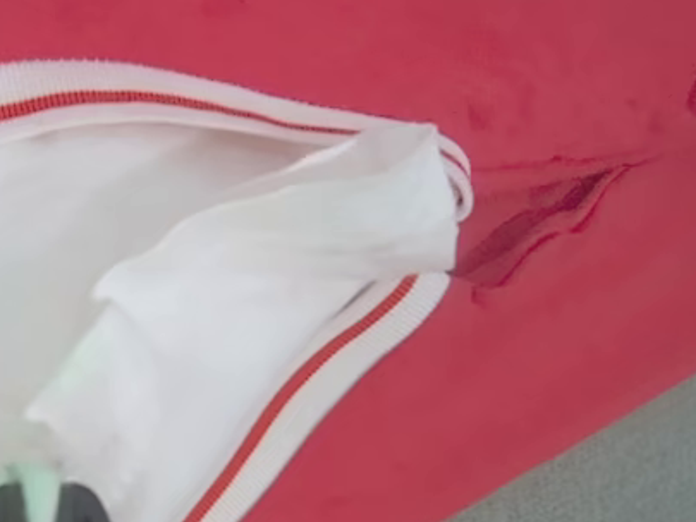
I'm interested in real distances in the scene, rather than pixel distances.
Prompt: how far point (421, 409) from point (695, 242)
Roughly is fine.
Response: 108 mm

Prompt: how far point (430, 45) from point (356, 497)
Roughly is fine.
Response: 120 mm

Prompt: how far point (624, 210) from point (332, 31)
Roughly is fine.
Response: 113 mm

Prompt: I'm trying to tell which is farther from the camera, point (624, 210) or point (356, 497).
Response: point (624, 210)

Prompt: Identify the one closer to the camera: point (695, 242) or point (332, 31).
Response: point (332, 31)

